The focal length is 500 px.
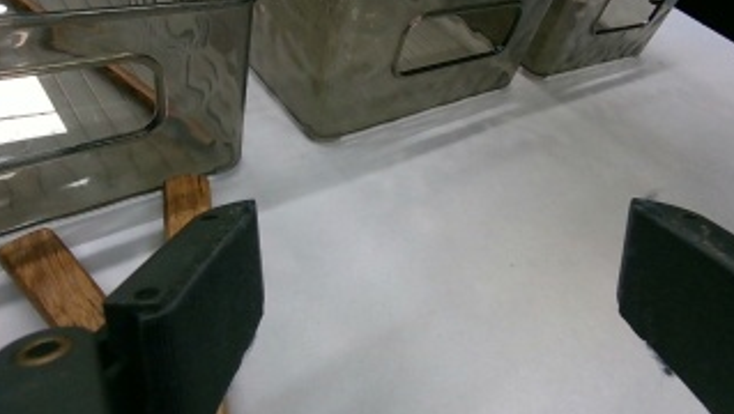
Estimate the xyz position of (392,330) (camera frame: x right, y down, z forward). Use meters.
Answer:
(0.009, 0.044, 0.178)

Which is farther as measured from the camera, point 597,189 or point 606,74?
point 606,74

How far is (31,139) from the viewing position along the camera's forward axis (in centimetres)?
19.8

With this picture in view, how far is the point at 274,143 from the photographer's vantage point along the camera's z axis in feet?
0.752

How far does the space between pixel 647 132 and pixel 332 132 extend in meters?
0.217

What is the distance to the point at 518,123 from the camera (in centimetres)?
28.6

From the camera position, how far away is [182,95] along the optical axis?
170 millimetres

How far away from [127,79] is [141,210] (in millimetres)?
72

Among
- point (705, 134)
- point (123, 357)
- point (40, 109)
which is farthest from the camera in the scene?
point (705, 134)

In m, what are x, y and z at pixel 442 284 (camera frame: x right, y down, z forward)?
(0.030, 0.030, 0.196)

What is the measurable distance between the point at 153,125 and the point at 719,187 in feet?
1.016

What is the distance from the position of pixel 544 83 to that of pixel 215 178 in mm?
226

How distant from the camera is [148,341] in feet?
0.211

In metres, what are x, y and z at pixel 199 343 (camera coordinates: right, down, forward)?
(-0.024, 0.019, 0.073)

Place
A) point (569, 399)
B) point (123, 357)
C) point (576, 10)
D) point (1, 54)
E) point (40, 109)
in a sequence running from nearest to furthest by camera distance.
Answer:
point (123, 357)
point (1, 54)
point (569, 399)
point (40, 109)
point (576, 10)

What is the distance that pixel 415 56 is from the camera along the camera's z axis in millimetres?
302

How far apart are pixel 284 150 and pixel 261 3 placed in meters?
0.068

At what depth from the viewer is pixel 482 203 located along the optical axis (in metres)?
0.233

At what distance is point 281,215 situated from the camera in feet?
0.664

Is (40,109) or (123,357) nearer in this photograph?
(123,357)

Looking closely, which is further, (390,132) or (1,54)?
(390,132)

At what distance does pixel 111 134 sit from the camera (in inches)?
8.21

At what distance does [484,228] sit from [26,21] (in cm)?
17.5
